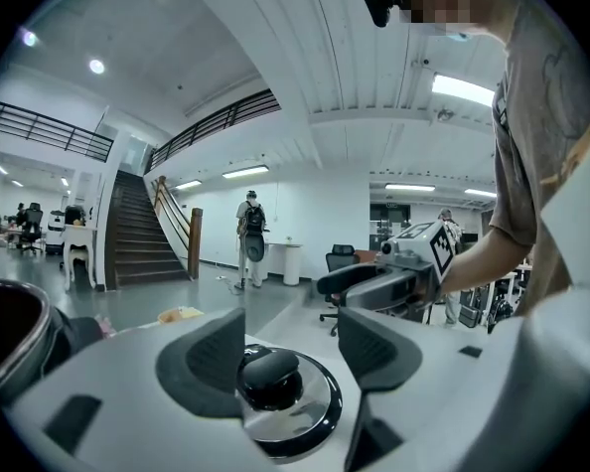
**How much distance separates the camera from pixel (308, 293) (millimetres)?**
2634

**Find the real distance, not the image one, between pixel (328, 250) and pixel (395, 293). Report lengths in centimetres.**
282.7

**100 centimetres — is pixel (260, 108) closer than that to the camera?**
No.

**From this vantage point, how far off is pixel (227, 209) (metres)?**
3.737

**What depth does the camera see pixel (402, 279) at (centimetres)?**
14.1

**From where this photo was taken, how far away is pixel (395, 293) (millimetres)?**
140

